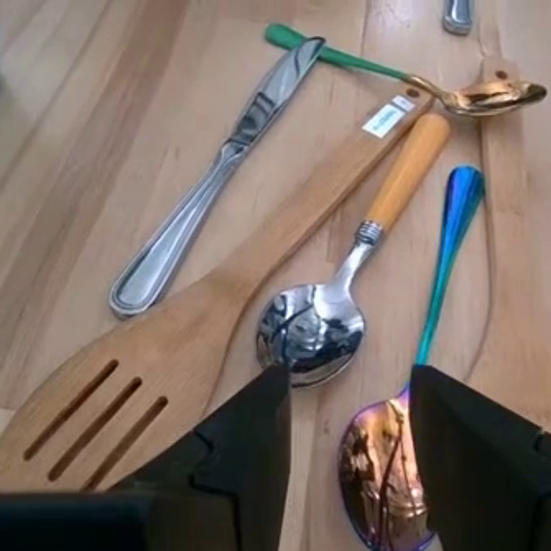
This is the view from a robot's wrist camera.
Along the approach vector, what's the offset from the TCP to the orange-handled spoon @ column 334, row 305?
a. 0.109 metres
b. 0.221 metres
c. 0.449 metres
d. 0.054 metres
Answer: a
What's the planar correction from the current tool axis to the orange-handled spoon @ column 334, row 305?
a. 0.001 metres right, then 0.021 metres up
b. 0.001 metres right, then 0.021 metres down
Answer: b
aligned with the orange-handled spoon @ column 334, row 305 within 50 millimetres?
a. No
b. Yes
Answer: b
